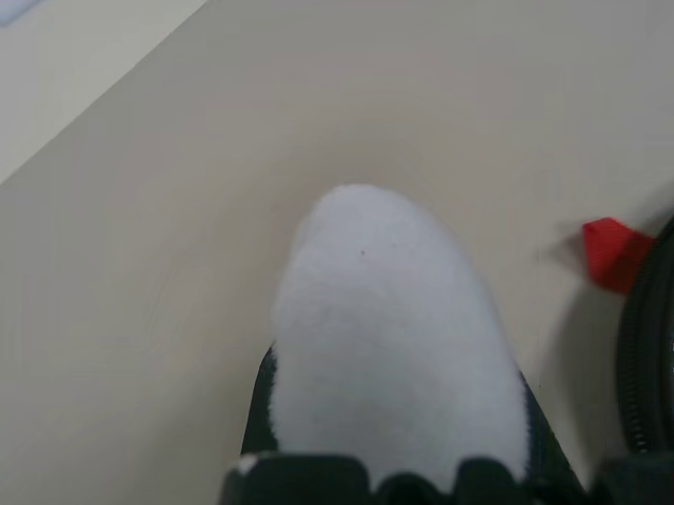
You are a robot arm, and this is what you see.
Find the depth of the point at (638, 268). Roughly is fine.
Around 13 centimeters.
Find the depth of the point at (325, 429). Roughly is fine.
Around 11 centimeters.
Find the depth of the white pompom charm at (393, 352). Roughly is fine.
Around 12 centimeters.
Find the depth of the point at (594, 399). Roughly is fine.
Around 13 centimeters.
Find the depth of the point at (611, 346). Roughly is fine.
Around 13 centimeters.
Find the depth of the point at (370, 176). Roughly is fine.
Around 19 centimeters.
